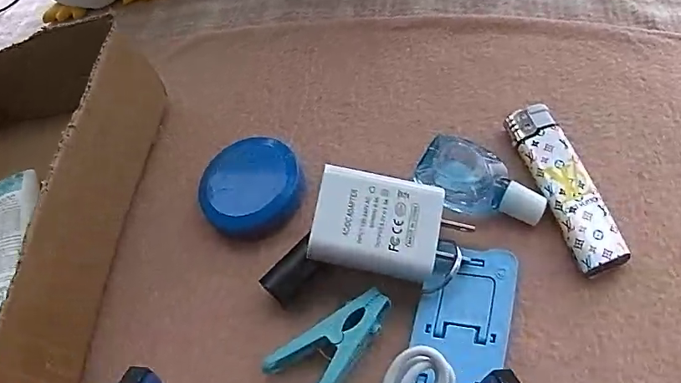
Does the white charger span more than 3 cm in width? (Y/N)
Y
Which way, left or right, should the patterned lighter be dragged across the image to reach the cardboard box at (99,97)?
left
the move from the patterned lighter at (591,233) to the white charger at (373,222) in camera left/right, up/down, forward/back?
left: 8.7 cm, up: 0.4 cm, forward: 0.3 cm
